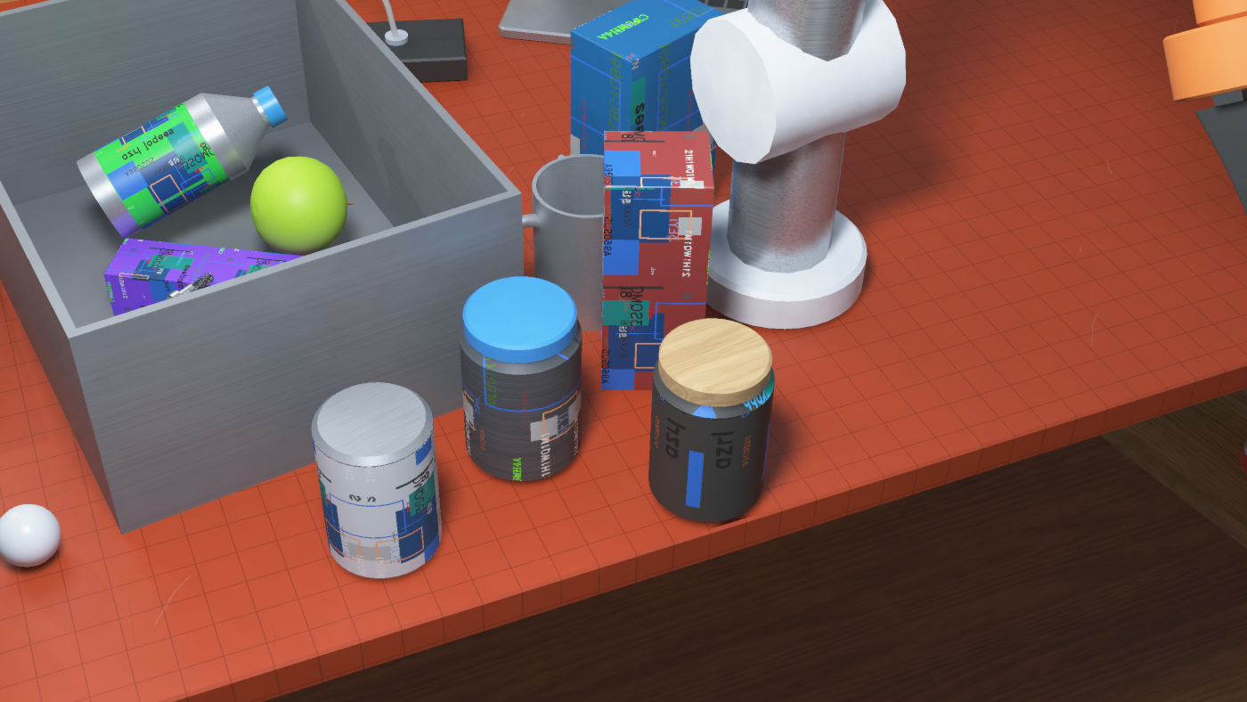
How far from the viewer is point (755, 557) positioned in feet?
7.167

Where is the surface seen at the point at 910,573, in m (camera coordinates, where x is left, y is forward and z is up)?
(-0.388, 2.169, -0.300)

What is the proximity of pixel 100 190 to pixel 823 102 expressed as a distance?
53.4 cm

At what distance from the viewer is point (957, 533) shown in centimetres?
222.6

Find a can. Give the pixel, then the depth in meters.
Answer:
(378, 479), 0.964 meters

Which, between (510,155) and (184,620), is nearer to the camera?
(184,620)

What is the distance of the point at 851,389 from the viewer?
1.173 m

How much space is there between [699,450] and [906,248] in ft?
1.200

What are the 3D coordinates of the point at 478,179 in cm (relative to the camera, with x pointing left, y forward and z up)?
(9.9, 110.1, 11.8)

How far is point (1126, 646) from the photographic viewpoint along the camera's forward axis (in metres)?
2.083

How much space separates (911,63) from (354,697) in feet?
3.428

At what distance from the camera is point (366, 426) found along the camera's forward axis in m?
0.976

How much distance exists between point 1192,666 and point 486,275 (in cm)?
135.4

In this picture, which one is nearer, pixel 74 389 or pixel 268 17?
pixel 74 389

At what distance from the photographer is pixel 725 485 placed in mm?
1042

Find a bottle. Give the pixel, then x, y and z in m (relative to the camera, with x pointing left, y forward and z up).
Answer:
(178, 157), at (0.332, 1.196, 0.144)

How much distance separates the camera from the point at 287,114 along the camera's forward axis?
4.596ft

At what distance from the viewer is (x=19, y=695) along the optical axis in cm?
95.5

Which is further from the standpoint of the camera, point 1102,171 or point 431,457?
point 1102,171
